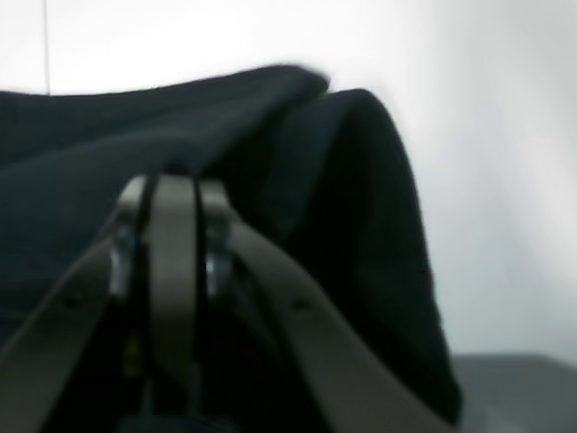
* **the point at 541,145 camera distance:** 17 cm
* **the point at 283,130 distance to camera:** 17 cm
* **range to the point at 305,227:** 16 cm
